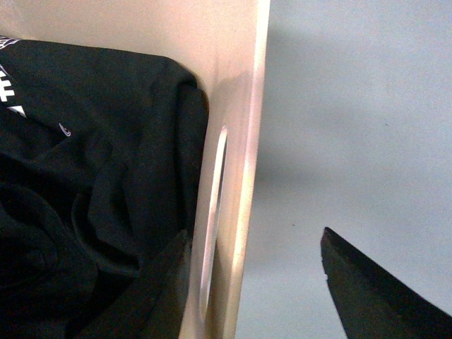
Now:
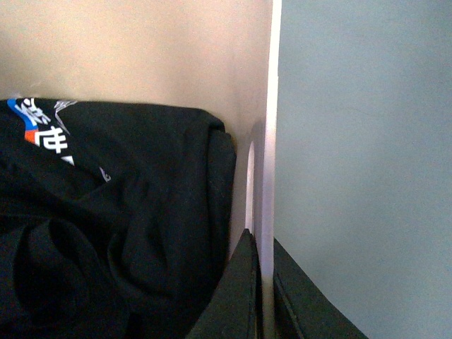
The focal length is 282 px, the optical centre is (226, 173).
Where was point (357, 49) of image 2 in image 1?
[370, 101]
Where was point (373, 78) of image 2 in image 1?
[388, 145]
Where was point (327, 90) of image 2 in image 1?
[328, 169]
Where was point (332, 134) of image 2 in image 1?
hidden
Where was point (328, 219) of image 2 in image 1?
out of view
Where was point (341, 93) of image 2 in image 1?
[346, 172]
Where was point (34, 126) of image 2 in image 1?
out of view
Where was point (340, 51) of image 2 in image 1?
[349, 105]
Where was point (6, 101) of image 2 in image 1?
out of view
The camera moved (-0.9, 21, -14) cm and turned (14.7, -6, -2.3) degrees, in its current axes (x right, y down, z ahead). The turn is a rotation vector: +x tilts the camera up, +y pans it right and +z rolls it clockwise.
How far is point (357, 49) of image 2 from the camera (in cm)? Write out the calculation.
Match in image 1: (370, 101)
Lens distortion: small
With the camera's turn undone = (370, 101) rotated by (-14.7, 6, 2.3) degrees = (406, 179)
Shift in y = 179 - 49 = 130 px
Pixels from centre = 179 - 173 = 6 px
Depth = (focal length × move down - pixels from centre × move ahead) / shift = (282 × 21 - 6 × (-14)) / 130 = (5922 - (-84)) / 130 = 6006 / 130 = 46.2 cm
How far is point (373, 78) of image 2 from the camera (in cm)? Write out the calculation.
Match in image 1: (388, 145)
Lens distortion: small
With the camera's turn undone = (388, 145) rotated by (-14.7, 6, 2.3) degrees = (432, 226)
Shift in y = 226 - 78 = 148 px
Pixels from centre = 226 - 173 = 53 px
Depth = (focal length × move down - pixels from centre × move ahead) / shift = (282 × 21 - 53 × (-14)) / 148 = (5922 - (-742)) / 148 = 6664 / 148 = 45.0 cm
